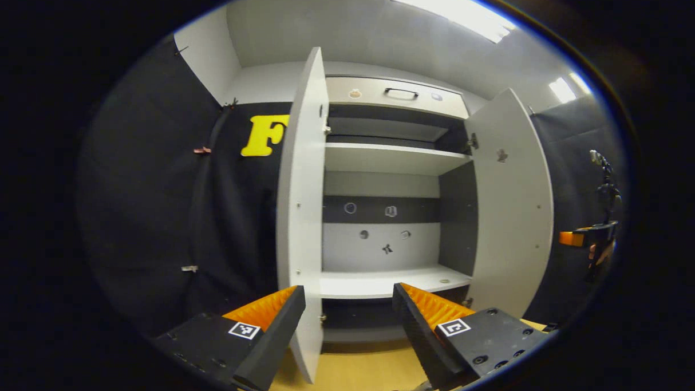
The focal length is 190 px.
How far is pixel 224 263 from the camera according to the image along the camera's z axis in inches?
28.01

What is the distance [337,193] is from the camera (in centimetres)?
73.1

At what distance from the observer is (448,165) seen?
1.948 ft

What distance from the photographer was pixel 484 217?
425 mm

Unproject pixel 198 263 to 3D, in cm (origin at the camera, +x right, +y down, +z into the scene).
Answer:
(-75.4, 38.3, 63.6)

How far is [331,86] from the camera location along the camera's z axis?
1.696ft

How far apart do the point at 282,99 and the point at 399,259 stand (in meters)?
1.27

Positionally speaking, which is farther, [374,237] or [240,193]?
[240,193]

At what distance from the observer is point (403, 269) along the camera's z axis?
25.25 inches

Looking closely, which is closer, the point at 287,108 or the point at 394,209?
the point at 394,209

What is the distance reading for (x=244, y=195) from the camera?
0.82 metres

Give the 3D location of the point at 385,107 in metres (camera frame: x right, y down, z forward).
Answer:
(0.121, -0.319, 0.512)

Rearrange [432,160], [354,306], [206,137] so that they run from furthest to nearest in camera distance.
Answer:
[206,137] > [354,306] > [432,160]

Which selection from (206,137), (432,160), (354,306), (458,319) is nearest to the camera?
(458,319)

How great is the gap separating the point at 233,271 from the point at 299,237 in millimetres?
811

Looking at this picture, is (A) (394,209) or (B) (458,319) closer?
(B) (458,319)

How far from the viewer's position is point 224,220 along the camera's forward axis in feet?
2.46

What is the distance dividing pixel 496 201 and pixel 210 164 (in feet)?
3.96

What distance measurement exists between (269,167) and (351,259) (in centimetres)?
64.2

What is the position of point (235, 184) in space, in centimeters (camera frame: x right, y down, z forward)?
(-57.6, -7.1, 81.2)

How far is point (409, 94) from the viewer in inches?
20.10

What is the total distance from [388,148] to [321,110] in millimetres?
230

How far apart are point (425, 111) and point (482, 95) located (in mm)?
1924
